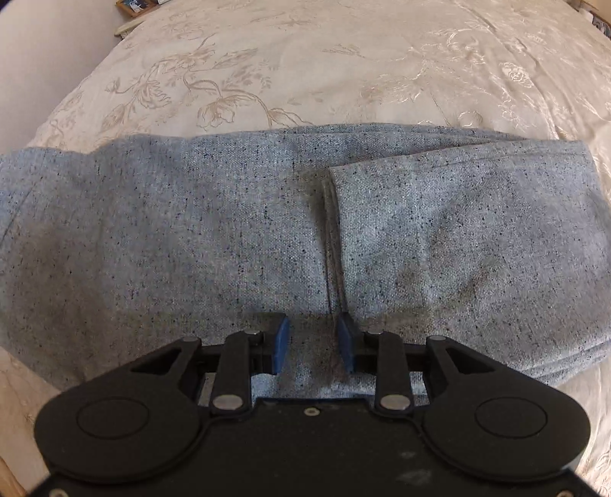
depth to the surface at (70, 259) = 15.9cm
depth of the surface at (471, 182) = 15.7cm
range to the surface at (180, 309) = 14.3cm
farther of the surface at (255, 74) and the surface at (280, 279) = the surface at (255, 74)
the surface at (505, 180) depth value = 15.5cm
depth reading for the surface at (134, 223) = 16.7cm
